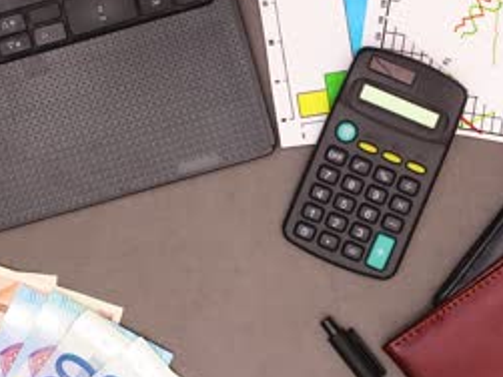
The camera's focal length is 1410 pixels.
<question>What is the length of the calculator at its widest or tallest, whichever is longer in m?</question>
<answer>0.111 metres</answer>
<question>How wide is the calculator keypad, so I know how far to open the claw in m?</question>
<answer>0.053 metres</answer>
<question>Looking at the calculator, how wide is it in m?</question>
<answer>0.063 metres</answer>
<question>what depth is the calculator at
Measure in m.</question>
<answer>0.722 metres</answer>
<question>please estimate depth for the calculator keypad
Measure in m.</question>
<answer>0.723 metres</answer>
